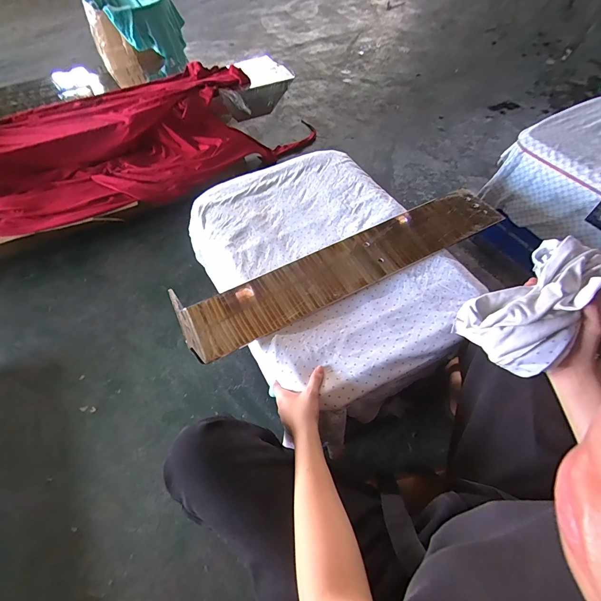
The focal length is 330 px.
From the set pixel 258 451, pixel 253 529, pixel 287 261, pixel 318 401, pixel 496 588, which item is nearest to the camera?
pixel 496 588

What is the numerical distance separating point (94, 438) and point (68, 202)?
0.814m

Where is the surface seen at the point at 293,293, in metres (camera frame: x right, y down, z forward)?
(-0.014, -0.013, 0.616)

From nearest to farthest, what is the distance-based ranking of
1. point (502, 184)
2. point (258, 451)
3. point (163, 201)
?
point (258, 451)
point (502, 184)
point (163, 201)

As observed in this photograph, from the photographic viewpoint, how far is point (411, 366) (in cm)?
55.6

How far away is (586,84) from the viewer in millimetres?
1694

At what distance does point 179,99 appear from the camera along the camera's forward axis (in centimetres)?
125.9

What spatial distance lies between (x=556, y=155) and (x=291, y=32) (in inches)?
80.70

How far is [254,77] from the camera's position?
4.828ft

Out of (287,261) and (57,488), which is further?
(57,488)

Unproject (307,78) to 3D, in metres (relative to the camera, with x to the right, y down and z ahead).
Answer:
(0.038, -1.237, 1.820)

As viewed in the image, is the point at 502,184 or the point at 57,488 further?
the point at 502,184

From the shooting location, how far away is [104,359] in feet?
3.202

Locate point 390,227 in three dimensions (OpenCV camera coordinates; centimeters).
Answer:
(19.0, -15.5, 68.9)

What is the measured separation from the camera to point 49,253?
46.83 inches

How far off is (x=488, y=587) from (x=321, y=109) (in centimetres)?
181.7

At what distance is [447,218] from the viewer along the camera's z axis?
718mm

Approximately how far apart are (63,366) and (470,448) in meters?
1.075

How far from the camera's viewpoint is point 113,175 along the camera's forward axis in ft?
3.994

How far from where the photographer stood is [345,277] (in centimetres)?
63.9

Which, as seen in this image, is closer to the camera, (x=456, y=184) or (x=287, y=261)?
(x=287, y=261)

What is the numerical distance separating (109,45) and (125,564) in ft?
6.251

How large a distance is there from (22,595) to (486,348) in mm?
1044
